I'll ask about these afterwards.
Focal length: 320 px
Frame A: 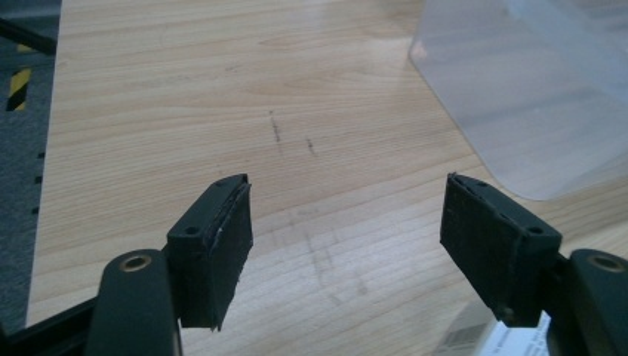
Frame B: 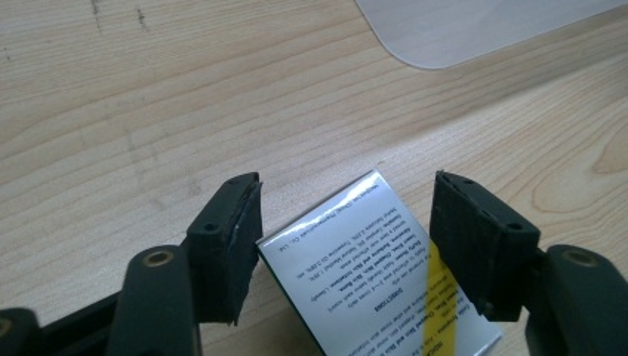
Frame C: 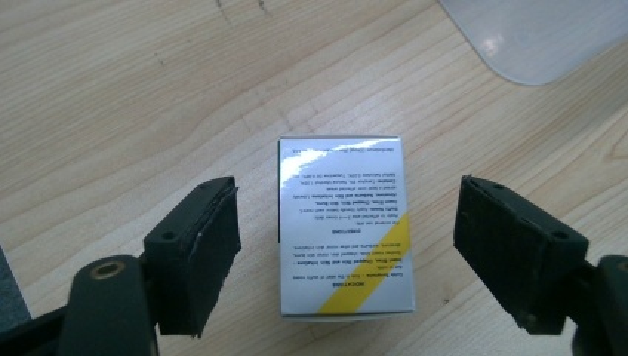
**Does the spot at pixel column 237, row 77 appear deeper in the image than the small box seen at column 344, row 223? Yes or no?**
yes

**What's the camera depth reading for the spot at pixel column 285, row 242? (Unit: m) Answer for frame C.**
roughly 0.108m

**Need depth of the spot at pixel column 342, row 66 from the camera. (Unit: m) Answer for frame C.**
roughly 0.173m

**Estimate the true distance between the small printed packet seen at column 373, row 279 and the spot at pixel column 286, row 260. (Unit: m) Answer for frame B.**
roughly 0.035m

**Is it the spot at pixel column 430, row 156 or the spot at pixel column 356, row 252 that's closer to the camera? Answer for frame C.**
the spot at pixel column 356, row 252

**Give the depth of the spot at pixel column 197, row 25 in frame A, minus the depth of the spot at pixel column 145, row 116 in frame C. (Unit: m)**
0.122m

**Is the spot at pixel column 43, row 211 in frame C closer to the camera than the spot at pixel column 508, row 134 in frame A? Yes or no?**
yes

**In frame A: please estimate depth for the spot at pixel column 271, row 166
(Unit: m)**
roughly 0.216m

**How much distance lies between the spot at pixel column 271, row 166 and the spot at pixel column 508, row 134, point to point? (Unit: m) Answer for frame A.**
roughly 0.158m

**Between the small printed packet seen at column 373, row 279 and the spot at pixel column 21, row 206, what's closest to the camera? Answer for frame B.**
the small printed packet seen at column 373, row 279

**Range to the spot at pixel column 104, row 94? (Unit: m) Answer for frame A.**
roughly 0.239m

